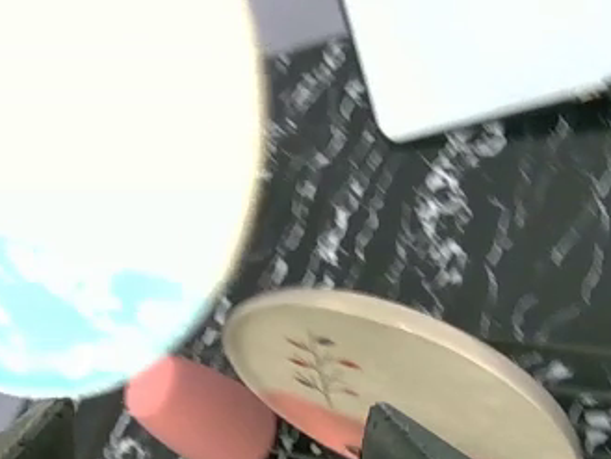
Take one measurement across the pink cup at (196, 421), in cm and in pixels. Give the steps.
True size ≈ 7.0 cm
Edge pixels: (177, 454), (224, 376)
Size in the image = sqrt((224 - 177)^2 + (454 - 376)^2) = 91 px
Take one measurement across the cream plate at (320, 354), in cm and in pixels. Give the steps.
True size ≈ 19.0 cm
Edge pixels: (225, 349), (565, 418)
Size in the image = sqrt((565 - 225)^2 + (418 - 349)^2) = 347 px
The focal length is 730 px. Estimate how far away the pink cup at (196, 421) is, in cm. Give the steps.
Depth = focal length * true size / size in the image = 730 * 7.0 / 91 = 56.2 cm
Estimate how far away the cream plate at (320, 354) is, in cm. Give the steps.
Depth = focal length * true size / size in the image = 730 * 19.0 / 347 = 40.0 cm
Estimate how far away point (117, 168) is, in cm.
25.1
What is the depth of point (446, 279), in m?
0.584
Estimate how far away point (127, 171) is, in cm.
24.9
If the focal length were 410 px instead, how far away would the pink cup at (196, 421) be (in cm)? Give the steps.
Depth = focal length * true size / size in the image = 410 * 7.0 / 91 = 31.5 cm
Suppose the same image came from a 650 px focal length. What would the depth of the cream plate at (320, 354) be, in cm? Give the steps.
Depth = focal length * true size / size in the image = 650 * 19.0 / 347 = 35.6 cm
